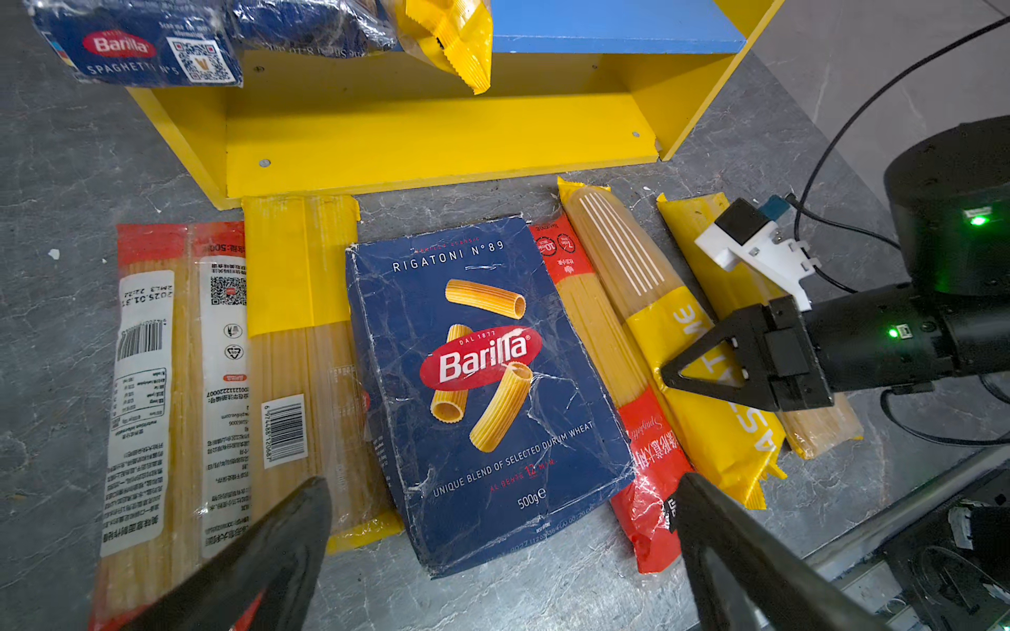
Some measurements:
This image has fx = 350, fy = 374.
When the yellow-ended bag near (x=731, y=437) and the spaghetti box near (x=496, y=430) are compared by camera distance, the farther is the yellow-ended bag.
From the image, the width of the spaghetti box near (x=496, y=430) is estimated at 6 inches.
